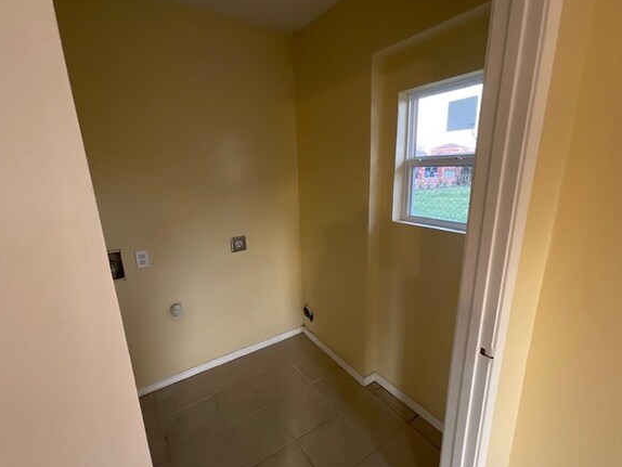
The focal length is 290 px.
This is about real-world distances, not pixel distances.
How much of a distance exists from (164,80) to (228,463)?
2.17 metres

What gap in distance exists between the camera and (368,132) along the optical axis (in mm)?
1660

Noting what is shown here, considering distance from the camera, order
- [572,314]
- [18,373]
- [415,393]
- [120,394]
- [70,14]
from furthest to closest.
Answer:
[415,393] → [70,14] → [572,314] → [120,394] → [18,373]

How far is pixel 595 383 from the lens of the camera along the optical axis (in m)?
0.88

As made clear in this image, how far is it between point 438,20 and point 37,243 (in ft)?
5.08

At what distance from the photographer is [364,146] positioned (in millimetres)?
1699

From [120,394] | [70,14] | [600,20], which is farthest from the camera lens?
[70,14]

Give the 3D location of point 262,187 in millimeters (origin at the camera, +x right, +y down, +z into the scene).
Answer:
(-360, -342, 2227)

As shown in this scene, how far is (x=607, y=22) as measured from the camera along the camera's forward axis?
28.3 inches

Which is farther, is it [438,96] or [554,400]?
[438,96]

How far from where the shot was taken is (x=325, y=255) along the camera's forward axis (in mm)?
2220

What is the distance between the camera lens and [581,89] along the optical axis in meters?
0.78

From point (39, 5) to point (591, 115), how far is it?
116 centimetres

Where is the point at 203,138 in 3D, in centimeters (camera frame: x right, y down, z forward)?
(-70, -62, 193)

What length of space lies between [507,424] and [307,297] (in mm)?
1707

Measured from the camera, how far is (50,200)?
41 centimetres

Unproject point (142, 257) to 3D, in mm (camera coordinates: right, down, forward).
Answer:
(-1052, 152, 1861)

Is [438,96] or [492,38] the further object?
[438,96]

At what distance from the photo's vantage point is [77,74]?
1.53 m

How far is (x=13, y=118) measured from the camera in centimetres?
38

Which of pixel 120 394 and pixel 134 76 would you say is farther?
pixel 134 76

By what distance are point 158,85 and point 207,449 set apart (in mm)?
2098

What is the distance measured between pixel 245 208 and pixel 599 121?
190 cm
